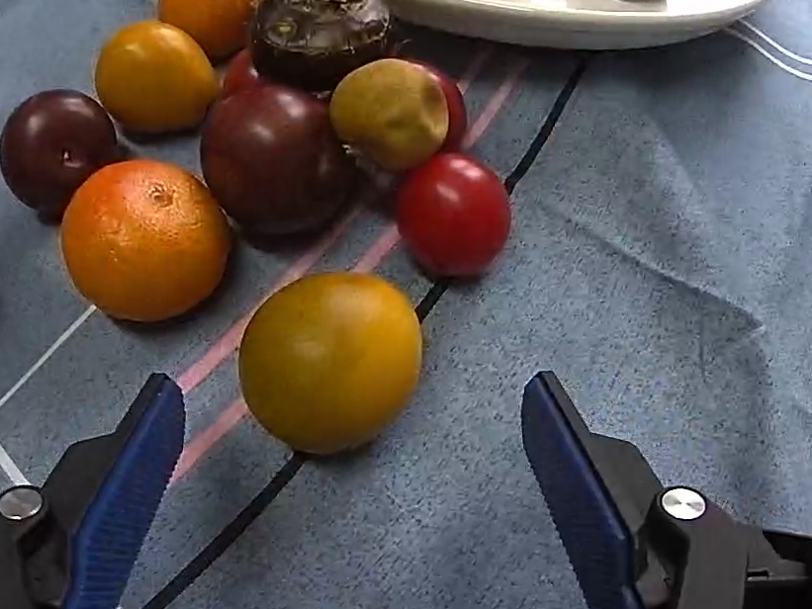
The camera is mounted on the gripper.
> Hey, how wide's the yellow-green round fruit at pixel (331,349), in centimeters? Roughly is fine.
4 cm
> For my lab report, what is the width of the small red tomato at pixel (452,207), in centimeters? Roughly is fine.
3 cm
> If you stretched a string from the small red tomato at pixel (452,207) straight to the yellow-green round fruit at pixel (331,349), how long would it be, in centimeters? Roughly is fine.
5 cm
